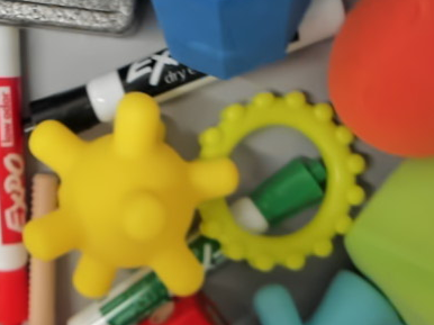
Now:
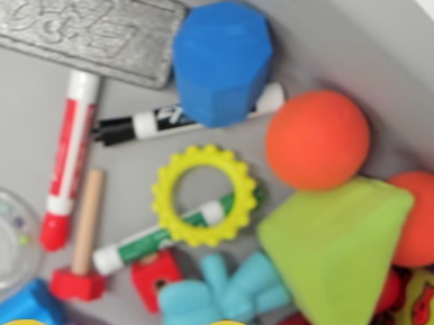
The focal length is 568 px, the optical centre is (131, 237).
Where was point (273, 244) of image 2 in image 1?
[375, 259]
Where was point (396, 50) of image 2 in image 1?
out of view
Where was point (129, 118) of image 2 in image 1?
[82, 90]
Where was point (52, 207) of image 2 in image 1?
out of view
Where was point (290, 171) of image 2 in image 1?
[389, 127]
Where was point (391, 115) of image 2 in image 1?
out of view
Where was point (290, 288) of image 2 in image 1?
out of view
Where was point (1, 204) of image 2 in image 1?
out of view
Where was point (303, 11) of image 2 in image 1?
out of view
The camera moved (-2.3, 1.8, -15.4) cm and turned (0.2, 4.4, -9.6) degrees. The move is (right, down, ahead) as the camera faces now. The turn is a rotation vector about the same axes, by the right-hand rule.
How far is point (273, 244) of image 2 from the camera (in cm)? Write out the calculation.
In image 1: (375, 259)
Lens distortion: small
With the camera's turn undone = (375, 259) rotated by (-0.2, -4.4, 9.6) degrees = (318, 296)
Parallax in y = 296 − 244 = 52 px
Pixels from centre = 296 − 237 = 59 px
Depth = (focal length × move down − pixels from centre × move ahead) / parallax = (568 × 1.8 − 59 × (-15.4)) / 52 = (1022.4 − (-908.6)) / 52 = 1931 / 52 = 37.1 cm
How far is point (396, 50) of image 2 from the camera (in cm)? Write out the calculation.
In image 1: out of view, so can't triangulate
Depth ≈ 26.6 cm
